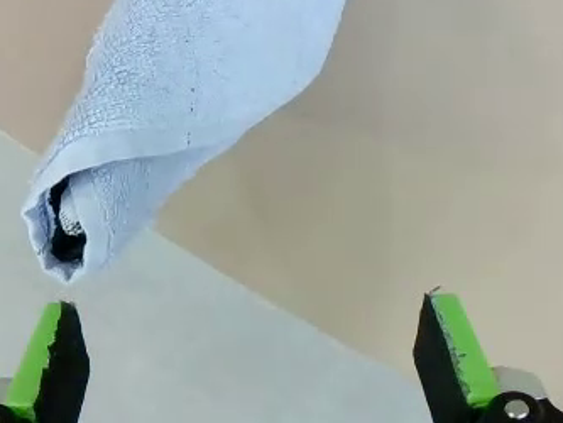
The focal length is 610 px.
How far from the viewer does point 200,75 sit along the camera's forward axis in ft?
0.63

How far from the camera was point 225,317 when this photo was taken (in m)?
1.45

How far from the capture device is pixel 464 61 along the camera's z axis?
0.33 meters

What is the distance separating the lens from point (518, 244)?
0.38 metres

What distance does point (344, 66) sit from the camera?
1.095 ft

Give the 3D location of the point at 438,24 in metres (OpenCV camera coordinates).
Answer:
(0.088, -0.102, 0.321)

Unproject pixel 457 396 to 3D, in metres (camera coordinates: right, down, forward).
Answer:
(0.034, 0.036, 0.112)

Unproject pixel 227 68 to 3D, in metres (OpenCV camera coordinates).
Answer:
(-0.018, -0.048, 0.203)

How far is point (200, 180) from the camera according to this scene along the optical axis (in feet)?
1.21

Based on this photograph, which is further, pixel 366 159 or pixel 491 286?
pixel 491 286

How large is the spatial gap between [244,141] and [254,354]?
121.4 centimetres

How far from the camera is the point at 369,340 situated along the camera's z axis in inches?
16.60

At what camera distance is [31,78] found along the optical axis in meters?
0.34

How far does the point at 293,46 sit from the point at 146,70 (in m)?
0.09

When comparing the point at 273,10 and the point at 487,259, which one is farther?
the point at 487,259

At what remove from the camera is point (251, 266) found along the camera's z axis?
39.5cm

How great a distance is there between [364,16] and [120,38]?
0.596 ft

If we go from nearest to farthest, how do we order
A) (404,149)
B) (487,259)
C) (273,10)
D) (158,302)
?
(273,10) < (404,149) < (487,259) < (158,302)

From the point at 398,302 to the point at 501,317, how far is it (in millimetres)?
78

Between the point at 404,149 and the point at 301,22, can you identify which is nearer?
the point at 301,22

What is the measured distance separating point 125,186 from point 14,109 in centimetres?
21.6

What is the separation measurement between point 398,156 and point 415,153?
10mm

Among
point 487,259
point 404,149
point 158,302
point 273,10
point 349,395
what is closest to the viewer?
point 273,10
